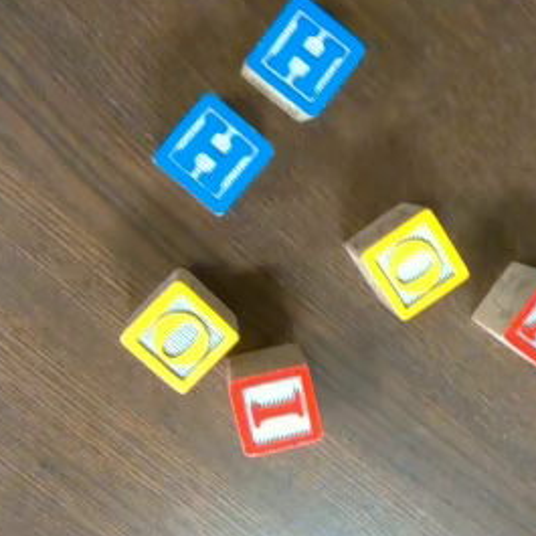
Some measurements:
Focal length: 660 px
To narrow the gap between the block at x=183, y=332 and the red-lettered cube at x=274, y=391 by nudging only the red-lettered cube at x=274, y=391, which side of the red-lettered cube at x=274, y=391 do you touch, left or right, in the camera's view?

right

Does nudging the red-lettered cube at x=274, y=391 on its left side, as the camera sees it, move it closer or farther, relative to the block at x=183, y=332?

farther

